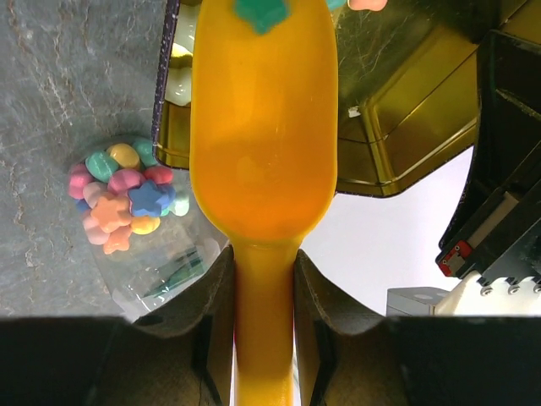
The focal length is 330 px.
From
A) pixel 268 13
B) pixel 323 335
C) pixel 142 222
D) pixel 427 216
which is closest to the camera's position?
pixel 323 335

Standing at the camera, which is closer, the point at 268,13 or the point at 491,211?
the point at 268,13

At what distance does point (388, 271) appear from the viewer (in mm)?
653

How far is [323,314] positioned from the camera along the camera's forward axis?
7.5 centimetres

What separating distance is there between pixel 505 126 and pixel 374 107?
0.10 metres

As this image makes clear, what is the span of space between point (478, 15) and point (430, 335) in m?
0.21

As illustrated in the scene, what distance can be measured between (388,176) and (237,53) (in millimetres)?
173

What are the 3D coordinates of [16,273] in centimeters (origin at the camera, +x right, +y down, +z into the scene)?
(-23.1, 6.4, 29.8)

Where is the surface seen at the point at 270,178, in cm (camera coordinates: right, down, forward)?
(0.1, -0.9, 11.0)

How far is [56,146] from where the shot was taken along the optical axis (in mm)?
196

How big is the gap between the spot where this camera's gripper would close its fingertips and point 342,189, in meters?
0.10

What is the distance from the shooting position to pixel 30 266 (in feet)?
0.99

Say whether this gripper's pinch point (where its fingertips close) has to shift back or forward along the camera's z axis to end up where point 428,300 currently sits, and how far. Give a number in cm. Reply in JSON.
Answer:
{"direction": "forward", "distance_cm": 4.4}

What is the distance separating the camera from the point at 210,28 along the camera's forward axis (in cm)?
10.2

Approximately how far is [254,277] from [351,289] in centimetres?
65.2

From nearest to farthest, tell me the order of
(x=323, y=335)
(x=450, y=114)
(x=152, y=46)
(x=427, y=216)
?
(x=323, y=335), (x=152, y=46), (x=450, y=114), (x=427, y=216)

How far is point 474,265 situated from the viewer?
0.490ft

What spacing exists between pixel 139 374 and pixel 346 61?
0.21m

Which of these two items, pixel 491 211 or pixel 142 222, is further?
pixel 142 222

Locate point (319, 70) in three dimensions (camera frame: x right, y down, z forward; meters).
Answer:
(0.016, -0.043, 0.105)

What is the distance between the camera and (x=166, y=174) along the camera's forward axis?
0.728 feet

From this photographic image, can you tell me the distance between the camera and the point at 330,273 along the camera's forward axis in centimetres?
74.4

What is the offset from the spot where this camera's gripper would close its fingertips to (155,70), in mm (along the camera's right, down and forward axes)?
(-63, -97, 40)

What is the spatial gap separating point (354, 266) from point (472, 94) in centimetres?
55.0

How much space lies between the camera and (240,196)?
110mm

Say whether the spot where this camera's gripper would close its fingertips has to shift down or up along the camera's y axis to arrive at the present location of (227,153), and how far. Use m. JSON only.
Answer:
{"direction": "up", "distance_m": 0.037}

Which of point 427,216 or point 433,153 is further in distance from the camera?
point 427,216
